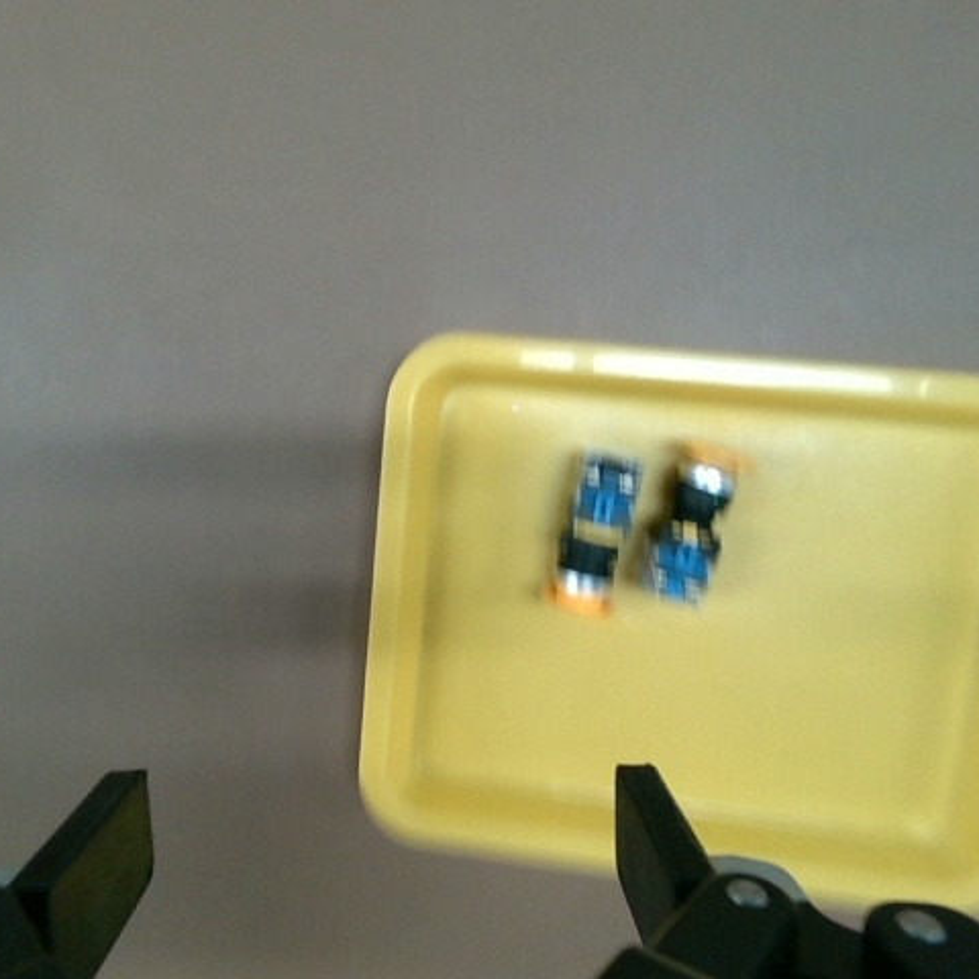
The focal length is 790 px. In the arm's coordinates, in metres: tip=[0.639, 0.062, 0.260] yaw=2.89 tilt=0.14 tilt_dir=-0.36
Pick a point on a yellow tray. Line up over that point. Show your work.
Yellow tray: pixel (845, 718)
Going straight down, the gripper lands at: (479, 554)
Offset right in the picture ≈ 0.190 m
Offset up in the picture ≈ -0.086 m
Picture right, in the arm's axes = (cos(yaw), sin(yaw)) = (cos(2.89), sin(2.89)) = (-0.969, 0.249)
Picture up, in the arm's axes = (-sin(yaw), cos(yaw)) = (-0.249, -0.969)
Move = offset right * picture right + offset up * picture up = 0.190 * (-0.969, 0.249) + (-0.086) * (-0.249, -0.969) = (-0.163, 0.131) m
Target = tip + move = (0.639, 0.062) + (-0.163, 0.131) = (0.476, 0.193) m
Distance to move = sqrt((-0.163)^2 + 0.131^2) = 0.209 m
Lined up to begin with (within 0.02 m)? 0.209 >= 0.02, so no
